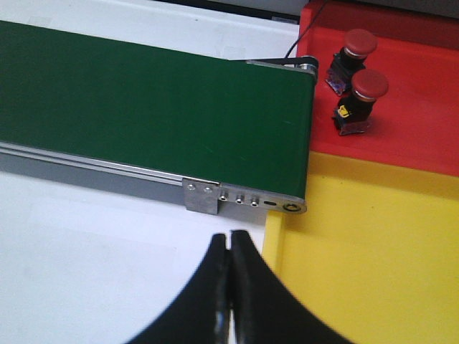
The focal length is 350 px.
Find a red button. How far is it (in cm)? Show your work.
Pixel: (361, 42)
Endpoints: (344, 42), (376, 42)
Span in the image = 376 − 344 = 32 px
Real span ≈ 3.5 cm
Distance from the camera = focal length × real span / span in the image = 350 × 3.5 / 32 = 38.3 cm
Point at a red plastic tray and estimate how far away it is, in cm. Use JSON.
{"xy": [413, 132], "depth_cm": 43.8}
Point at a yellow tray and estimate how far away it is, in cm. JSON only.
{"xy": [368, 259], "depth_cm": 35.6}
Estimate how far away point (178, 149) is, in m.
0.33
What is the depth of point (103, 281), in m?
0.34
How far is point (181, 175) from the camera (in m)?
0.32
